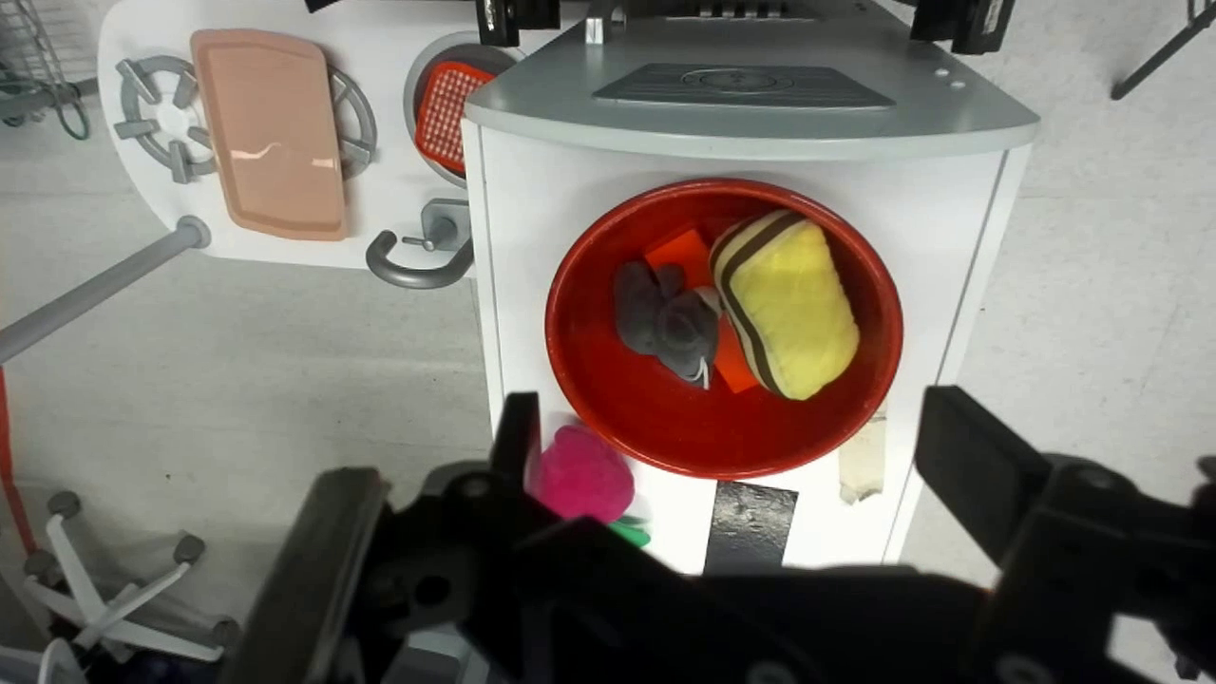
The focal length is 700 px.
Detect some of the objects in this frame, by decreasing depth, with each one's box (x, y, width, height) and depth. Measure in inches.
- white office chair base: [25, 492, 213, 170], 82.9 in
- red mesh basket: [414, 62, 79, 114], 29.3 in
- pink plush toy: [529, 425, 106, 98], 15.5 in
- red bowl: [545, 179, 357, 300], 14.6 in
- orange square block: [645, 227, 113, 166], 13.1 in
- gray plush mouse: [614, 260, 106, 128], 13.0 in
- yellow striped plush toy: [711, 210, 149, 190], 11.3 in

